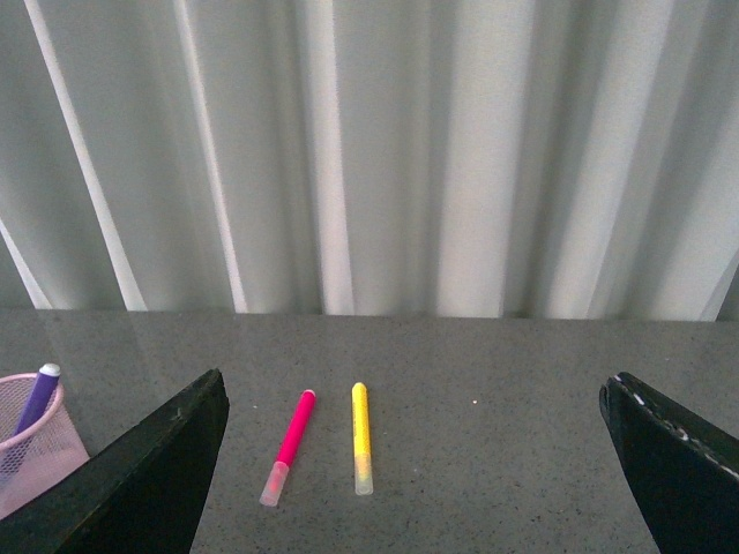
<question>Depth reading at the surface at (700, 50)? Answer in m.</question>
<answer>around 0.502 meters</answer>
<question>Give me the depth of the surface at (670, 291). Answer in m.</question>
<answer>around 0.630 meters</answer>
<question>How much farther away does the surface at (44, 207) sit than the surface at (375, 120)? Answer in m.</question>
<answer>around 0.090 meters</answer>
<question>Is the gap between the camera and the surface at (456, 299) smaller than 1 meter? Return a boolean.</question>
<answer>true</answer>
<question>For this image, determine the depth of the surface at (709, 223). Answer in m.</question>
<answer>around 0.563 meters</answer>
